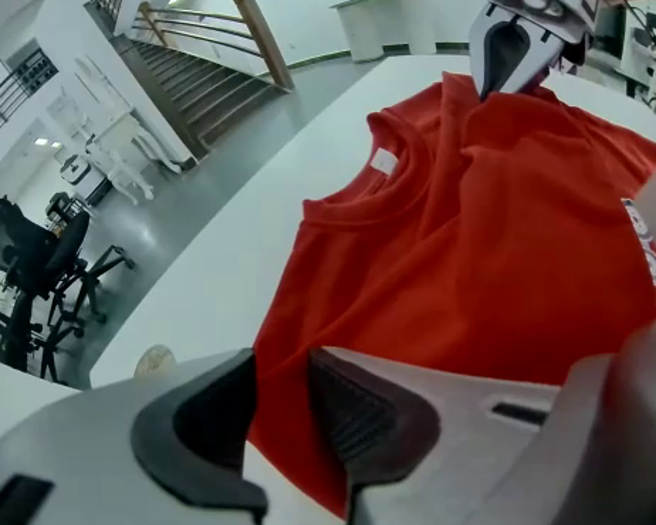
the spot at pixel (411,75) depth value:
30 cm
the spot at pixel (135,219) z distance from camera:
146 cm
depth of the spot at pixel (477,253):
12 cm
